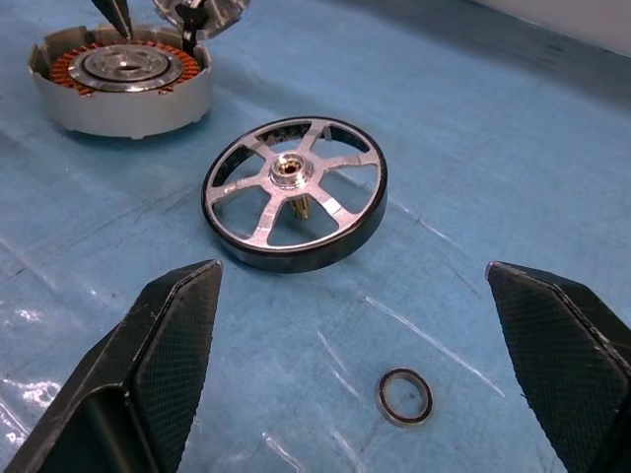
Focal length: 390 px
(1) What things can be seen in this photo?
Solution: A spoked wheel-like part, a small ring, a pale round housing with copper-coloured coils, part of a metal tool, and two dark gripper fingers
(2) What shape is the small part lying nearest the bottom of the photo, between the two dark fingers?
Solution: A thin ring
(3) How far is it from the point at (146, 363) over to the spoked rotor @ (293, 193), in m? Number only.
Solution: 0.116
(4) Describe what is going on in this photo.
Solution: Two dark gripper fingers reach in from the lower corners over a scuffed blue surface. Several round mechanical parts are spread out on it, and at the top left a metal tool or gripper hangs over one of them.
